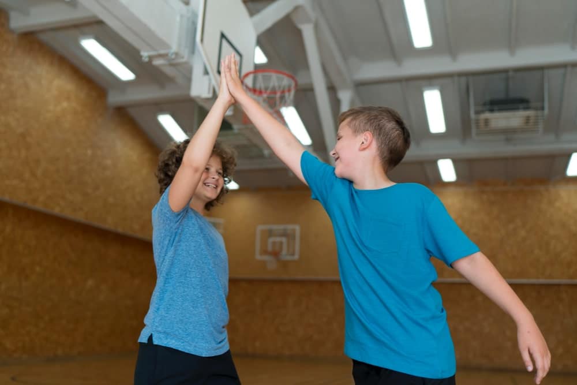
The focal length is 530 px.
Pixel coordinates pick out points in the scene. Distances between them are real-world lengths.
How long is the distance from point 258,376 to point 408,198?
722cm

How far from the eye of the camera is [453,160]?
11.3m

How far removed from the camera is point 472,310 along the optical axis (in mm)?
11711

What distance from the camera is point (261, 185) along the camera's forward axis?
13539 mm

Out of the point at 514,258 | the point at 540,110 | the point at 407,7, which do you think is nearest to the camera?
the point at 407,7

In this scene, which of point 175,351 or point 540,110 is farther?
point 540,110

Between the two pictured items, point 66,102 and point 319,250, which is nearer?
point 66,102

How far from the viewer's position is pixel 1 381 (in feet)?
20.1

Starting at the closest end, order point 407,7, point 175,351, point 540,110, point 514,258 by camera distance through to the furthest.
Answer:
1. point 175,351
2. point 407,7
3. point 540,110
4. point 514,258

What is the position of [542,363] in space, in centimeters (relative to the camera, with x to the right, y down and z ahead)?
(66, 44, 137)

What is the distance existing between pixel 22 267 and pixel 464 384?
280 inches

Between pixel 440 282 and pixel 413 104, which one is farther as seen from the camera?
pixel 440 282

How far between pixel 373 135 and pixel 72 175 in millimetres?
8836

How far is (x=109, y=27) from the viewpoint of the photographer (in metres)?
8.52

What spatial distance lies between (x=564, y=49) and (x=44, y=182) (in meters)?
8.51

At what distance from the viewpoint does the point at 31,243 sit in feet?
28.5

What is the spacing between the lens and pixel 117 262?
10.9 m

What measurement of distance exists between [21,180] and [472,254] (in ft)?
27.2

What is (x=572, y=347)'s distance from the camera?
11.2m

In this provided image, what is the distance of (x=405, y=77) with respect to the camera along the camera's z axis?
8812 millimetres

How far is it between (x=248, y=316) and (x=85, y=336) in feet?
14.2

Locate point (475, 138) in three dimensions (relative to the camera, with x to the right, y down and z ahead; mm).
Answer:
(3741, -1072, 10586)

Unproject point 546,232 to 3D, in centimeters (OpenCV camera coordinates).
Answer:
(568, 88, 1169)
